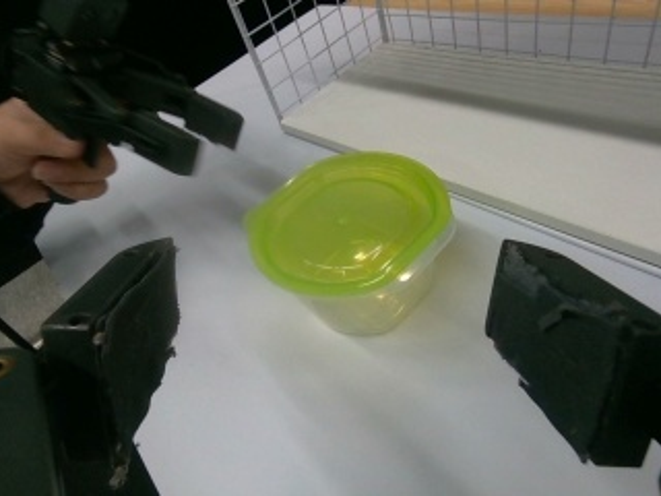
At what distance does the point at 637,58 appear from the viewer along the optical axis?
1.165 ft

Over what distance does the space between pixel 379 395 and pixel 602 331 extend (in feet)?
0.558

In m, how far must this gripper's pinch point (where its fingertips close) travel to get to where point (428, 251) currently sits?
0.108

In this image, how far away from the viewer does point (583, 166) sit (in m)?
0.281

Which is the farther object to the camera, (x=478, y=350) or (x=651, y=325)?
(x=478, y=350)

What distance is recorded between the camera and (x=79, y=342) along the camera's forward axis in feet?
0.197

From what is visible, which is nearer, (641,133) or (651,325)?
(651,325)

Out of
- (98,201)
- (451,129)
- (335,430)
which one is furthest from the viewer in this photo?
(98,201)

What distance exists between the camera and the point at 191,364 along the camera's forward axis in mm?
274

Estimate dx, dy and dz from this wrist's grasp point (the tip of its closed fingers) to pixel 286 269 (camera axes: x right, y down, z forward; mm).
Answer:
(-21, 4, 110)

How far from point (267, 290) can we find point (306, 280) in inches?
3.64

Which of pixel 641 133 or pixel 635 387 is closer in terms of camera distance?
pixel 635 387

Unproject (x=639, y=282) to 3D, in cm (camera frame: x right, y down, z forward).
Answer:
(15.3, 1.7, 23.8)

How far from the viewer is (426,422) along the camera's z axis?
0.709ft

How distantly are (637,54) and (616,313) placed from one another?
37.5 cm

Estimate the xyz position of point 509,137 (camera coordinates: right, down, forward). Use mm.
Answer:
(121, -75, 318)

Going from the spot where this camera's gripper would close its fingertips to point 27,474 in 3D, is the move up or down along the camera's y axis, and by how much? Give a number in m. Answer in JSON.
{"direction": "down", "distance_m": 0.017}

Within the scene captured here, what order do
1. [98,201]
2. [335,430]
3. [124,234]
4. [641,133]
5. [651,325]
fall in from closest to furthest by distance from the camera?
1. [651,325]
2. [335,430]
3. [641,133]
4. [124,234]
5. [98,201]

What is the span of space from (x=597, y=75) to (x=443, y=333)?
23.2cm

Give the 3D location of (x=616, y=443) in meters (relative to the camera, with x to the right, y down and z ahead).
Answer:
(0.045, 0.031, 0.076)

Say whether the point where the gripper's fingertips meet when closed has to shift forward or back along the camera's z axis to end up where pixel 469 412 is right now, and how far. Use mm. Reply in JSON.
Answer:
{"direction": "forward", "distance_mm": 102}

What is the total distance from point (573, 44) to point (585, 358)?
406 millimetres

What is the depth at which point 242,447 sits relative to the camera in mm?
229

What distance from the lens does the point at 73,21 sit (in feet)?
0.842

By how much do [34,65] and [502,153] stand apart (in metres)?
0.290

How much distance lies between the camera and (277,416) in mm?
236

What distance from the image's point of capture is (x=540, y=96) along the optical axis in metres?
0.338
